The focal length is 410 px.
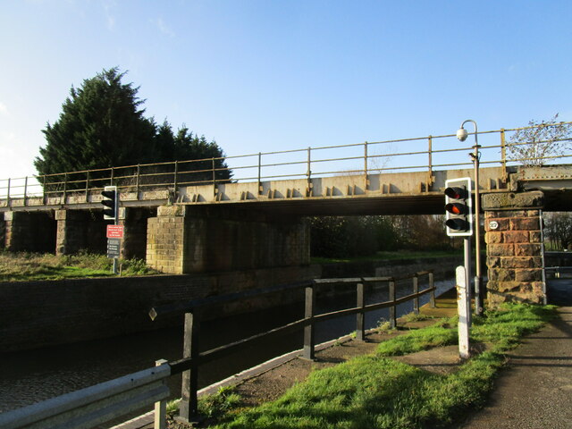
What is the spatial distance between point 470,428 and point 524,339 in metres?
3.76

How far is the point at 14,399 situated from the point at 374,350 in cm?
685

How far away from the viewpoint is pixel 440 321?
8133 mm

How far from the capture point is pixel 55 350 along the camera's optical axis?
11.0m

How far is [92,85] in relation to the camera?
31.2 m

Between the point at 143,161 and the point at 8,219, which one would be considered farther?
the point at 143,161

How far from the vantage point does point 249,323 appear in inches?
615

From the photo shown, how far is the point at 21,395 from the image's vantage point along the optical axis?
314 inches

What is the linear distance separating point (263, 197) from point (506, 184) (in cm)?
769

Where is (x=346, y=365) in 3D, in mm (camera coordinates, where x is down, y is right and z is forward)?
(1783, 714, 4867)

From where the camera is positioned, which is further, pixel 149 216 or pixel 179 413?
pixel 149 216

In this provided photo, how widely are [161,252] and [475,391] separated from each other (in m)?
13.6

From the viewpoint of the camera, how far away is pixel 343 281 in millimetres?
6488

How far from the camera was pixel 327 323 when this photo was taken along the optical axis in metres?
14.0

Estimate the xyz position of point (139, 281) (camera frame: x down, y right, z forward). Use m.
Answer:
(2.22, -4.80, 13.52)

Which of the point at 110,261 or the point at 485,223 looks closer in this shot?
the point at 485,223

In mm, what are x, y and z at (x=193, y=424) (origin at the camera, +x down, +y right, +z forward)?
(1798, -790, 3512)

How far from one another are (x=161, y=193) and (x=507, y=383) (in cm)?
1459

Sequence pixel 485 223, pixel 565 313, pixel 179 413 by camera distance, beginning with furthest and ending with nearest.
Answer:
pixel 485 223, pixel 565 313, pixel 179 413

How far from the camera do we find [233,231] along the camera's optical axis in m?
17.8

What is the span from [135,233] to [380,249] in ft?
96.1

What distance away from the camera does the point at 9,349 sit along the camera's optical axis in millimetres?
10469

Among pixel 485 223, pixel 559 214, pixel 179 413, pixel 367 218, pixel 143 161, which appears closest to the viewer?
pixel 179 413
